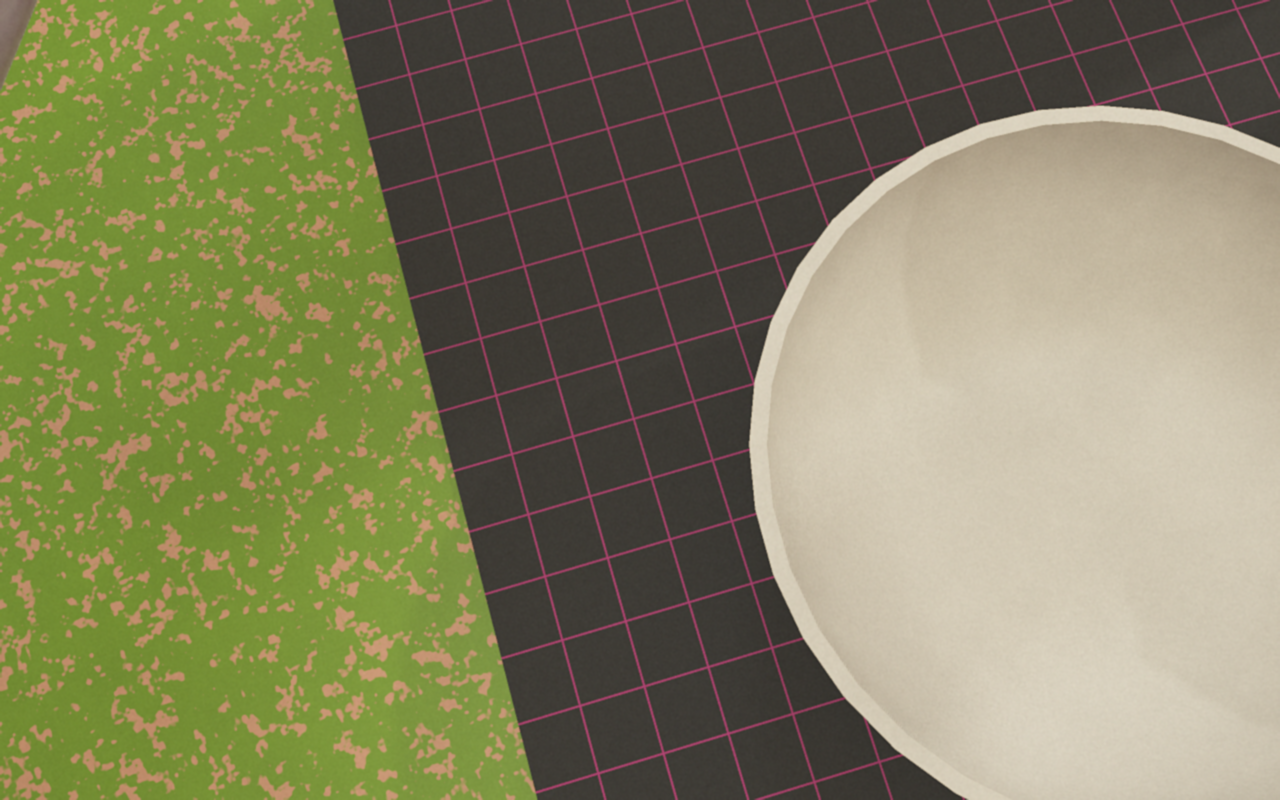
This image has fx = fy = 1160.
* **the bowl at pixel x=1042, y=457 distance to camera:** 0.232 m
* **sensor-to-surface at x=134, y=530 distance:** 0.237 m
* **the surface at x=1080, y=623 depth value:** 0.223 m
* **distance from camera to the surface at x=596, y=745:** 0.224 m
